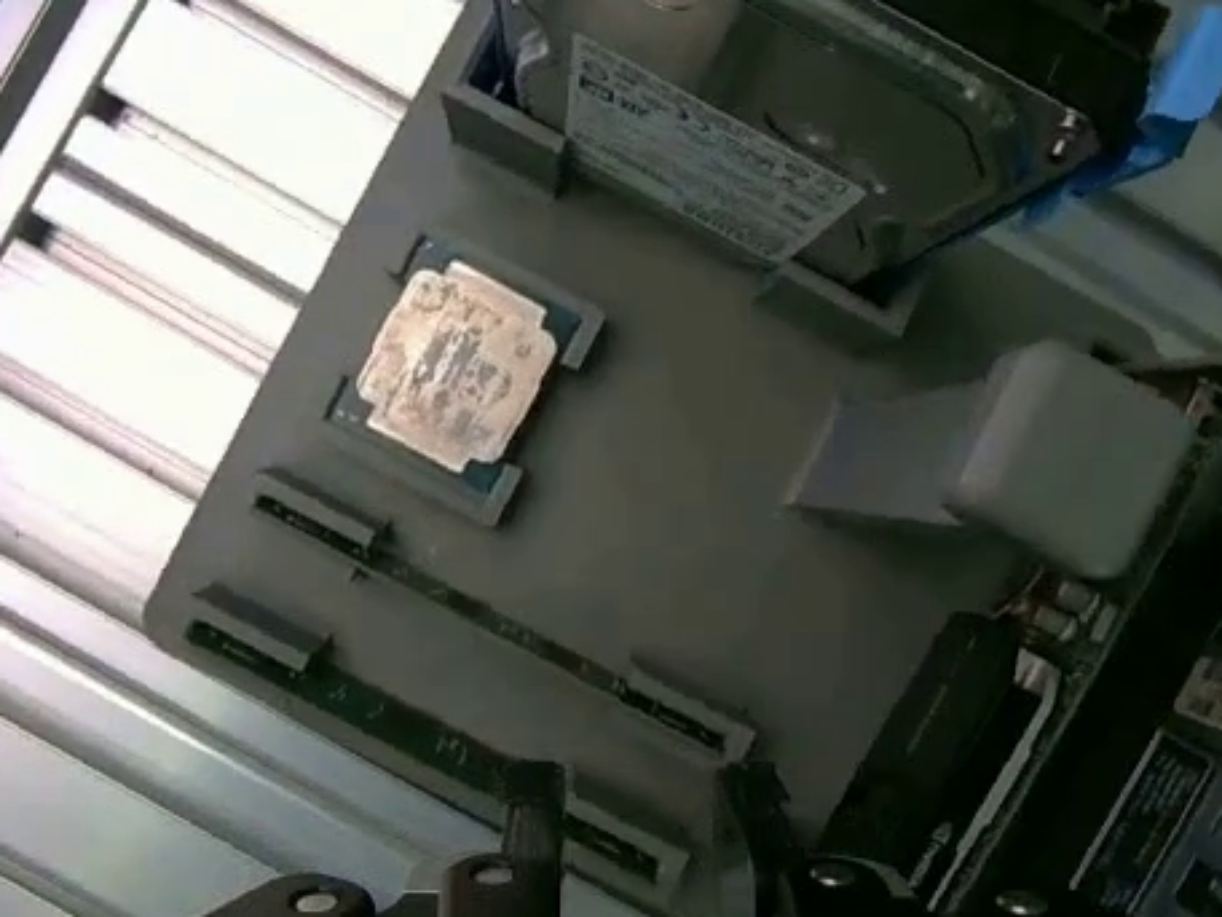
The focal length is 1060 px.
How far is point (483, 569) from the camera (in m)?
0.291
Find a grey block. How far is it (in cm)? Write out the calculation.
Position in the image: (1059, 449)
Edges: (977, 524), (1021, 350)
Span in the image = √((1021 − 977)² + (524 − 350)²) = 179 px
Physical span ≈ 2.7 cm
Distance from the camera = focal length × physical span ÷ span in the image = 1060 × 2.7 ÷ 179 = 16.0 cm
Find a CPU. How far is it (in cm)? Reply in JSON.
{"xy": [459, 368], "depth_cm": 27.6}
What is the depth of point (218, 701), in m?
0.296
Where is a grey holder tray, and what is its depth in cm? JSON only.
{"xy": [738, 569], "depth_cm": 29.2}
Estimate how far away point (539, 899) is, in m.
0.102
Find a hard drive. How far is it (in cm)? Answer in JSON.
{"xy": [765, 89], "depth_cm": 17.7}
